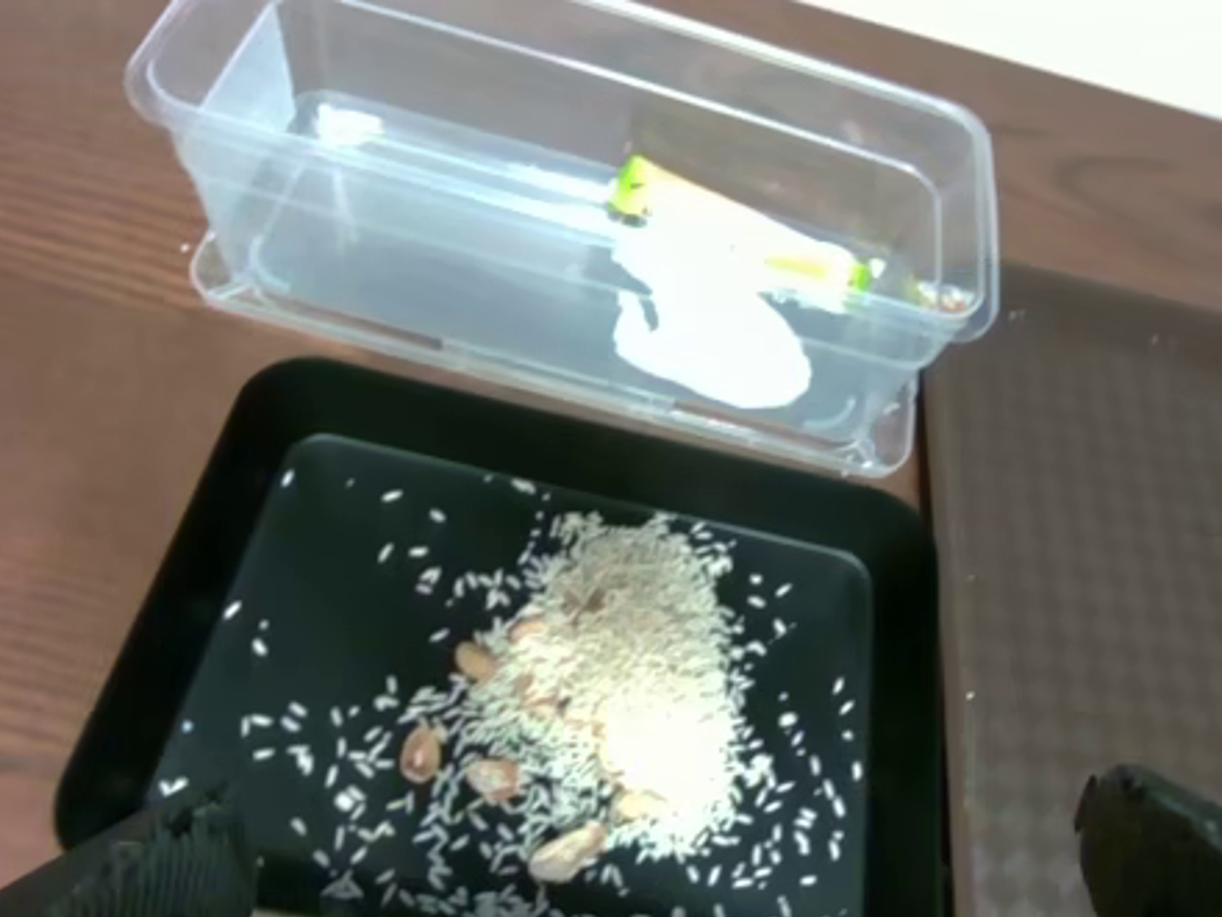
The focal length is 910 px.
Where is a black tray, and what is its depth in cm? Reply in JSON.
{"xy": [340, 434], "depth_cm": 36.8}
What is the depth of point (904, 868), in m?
0.322
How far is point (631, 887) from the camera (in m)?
0.311
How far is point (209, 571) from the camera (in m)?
0.323
